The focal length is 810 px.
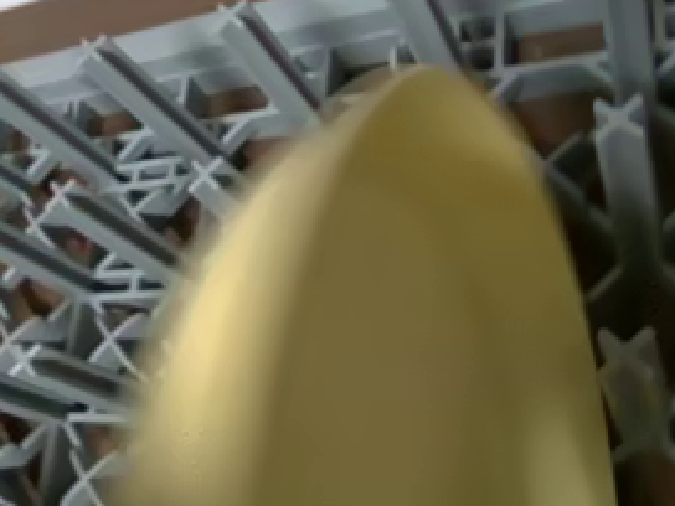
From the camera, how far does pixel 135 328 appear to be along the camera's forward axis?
1.021ft

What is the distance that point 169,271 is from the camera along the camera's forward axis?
0.298 metres

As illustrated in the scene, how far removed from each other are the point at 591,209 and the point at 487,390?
0.277 feet

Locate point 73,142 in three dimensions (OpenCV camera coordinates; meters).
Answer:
(-0.109, -0.045, 0.324)

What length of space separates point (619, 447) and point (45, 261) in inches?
8.77

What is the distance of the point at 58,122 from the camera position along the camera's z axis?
31.2 centimetres

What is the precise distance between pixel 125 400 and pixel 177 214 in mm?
77

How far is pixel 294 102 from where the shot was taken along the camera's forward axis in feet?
0.939

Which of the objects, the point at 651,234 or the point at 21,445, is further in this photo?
the point at 21,445

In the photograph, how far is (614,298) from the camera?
9.68 inches

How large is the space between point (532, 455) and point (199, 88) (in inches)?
8.09

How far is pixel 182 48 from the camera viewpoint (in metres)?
0.332

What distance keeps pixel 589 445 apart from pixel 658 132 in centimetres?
10.4

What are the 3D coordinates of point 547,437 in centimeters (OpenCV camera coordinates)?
(5.2, 4.7, 20.8)

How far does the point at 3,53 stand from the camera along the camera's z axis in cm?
43.7

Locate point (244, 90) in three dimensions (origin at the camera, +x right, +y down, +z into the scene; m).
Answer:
(-0.040, -0.067, 0.336)

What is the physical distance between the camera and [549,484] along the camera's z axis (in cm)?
20.3

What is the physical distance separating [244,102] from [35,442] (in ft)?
0.531

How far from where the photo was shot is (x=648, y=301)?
243 millimetres
